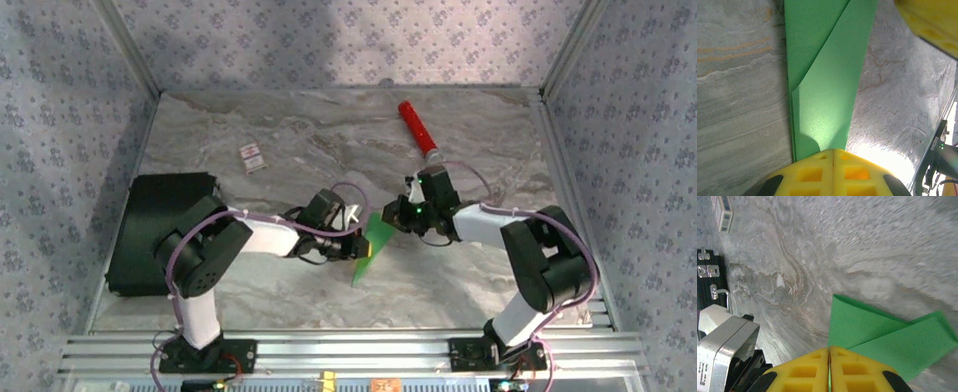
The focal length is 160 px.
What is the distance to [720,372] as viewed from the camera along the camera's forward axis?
0.352 ft

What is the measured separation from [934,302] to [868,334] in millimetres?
45

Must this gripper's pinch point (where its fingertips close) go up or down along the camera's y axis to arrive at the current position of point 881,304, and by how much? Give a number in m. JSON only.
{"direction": "up", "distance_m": 0.029}

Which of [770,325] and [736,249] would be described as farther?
[736,249]

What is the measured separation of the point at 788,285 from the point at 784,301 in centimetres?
2.3

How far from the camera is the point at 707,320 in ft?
0.392

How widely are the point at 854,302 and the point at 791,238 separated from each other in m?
0.103

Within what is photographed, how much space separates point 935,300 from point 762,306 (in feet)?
0.791

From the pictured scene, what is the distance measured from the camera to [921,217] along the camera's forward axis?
82 mm

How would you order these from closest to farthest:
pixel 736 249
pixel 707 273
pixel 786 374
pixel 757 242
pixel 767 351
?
pixel 786 374 < pixel 757 242 < pixel 767 351 < pixel 736 249 < pixel 707 273

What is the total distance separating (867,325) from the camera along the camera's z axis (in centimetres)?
10.9

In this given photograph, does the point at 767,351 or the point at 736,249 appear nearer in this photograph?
the point at 767,351

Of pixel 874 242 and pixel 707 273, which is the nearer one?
pixel 874 242

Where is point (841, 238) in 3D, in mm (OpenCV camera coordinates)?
(10, -43, 122)

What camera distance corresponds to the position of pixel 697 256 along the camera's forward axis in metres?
0.365

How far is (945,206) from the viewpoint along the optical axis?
0.074m

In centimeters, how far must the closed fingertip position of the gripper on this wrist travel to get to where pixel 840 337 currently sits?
3.8

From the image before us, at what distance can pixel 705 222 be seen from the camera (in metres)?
0.544

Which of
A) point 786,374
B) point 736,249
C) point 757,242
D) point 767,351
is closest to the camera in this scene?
point 786,374

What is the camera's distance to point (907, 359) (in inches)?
3.65

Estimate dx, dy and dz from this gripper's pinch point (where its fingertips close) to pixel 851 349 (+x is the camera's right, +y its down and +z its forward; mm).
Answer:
(17, 7, 29)

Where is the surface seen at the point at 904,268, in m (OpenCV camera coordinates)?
(0.044, -0.015, 0.091)

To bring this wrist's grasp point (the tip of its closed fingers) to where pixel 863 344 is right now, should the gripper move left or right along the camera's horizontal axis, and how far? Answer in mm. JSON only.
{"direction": "right", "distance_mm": 24}

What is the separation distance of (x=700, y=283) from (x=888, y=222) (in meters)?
0.435

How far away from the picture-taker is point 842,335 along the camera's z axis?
12.8 centimetres

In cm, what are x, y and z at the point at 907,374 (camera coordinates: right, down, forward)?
(4.8, 4.8, 9.4)
